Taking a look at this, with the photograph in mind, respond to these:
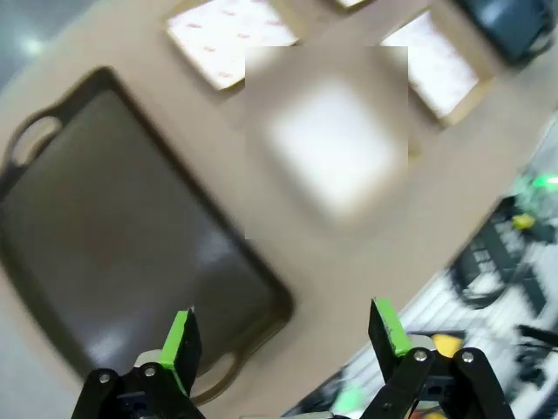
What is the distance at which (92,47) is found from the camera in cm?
34.9

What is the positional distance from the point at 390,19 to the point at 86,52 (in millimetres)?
436

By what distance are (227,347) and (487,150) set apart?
44.9 cm

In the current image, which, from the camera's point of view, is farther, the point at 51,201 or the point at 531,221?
the point at 531,221

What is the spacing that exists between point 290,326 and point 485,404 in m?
0.310

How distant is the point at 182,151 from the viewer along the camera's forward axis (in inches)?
13.98

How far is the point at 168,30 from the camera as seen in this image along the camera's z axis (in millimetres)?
349

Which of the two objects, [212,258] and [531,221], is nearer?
[212,258]

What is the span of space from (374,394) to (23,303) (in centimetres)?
59.9

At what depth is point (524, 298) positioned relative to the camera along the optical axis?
560 mm

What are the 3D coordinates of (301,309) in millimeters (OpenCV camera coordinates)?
(27, 114, 363)

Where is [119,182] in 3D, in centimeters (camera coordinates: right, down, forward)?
(-19.1, -3.7, 34.4)

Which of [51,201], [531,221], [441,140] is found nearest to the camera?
[51,201]

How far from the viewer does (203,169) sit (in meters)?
0.357

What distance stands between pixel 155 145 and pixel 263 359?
0.287 meters

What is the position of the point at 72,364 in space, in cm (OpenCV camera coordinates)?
(-27.2, 19.9, 32.0)

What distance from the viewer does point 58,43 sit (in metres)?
0.346

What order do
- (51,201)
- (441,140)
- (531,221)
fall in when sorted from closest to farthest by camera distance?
(51,201), (441,140), (531,221)

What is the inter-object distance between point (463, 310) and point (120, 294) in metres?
0.600

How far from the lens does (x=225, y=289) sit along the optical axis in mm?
352

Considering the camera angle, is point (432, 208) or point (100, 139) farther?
point (432, 208)

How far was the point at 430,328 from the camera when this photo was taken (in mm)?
531

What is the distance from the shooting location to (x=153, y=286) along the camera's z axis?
34.4 centimetres
